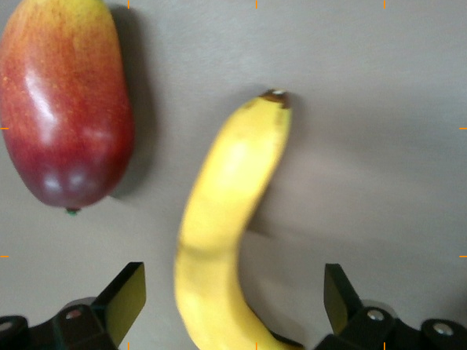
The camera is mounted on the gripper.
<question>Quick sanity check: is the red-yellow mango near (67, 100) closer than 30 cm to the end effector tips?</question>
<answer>yes</answer>
